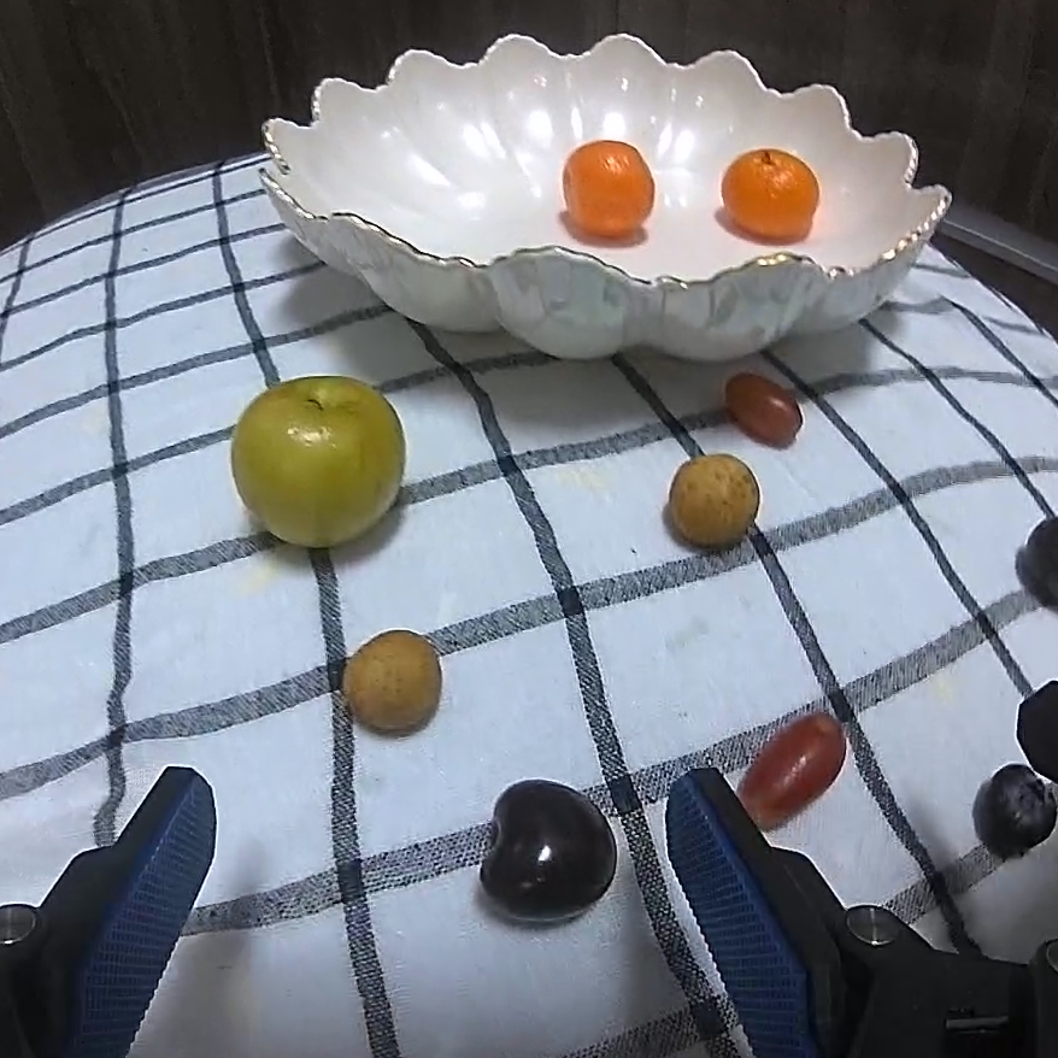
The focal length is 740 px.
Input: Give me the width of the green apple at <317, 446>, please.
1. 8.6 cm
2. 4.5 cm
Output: 2
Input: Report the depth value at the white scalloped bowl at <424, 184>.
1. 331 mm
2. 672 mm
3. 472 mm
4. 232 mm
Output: 1
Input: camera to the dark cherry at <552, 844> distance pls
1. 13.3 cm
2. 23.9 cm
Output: 1
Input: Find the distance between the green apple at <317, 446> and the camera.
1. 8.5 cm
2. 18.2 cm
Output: 2
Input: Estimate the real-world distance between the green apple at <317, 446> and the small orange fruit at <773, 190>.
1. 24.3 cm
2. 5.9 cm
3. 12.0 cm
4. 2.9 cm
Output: 1
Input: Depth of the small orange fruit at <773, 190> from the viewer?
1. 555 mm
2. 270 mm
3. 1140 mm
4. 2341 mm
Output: 2
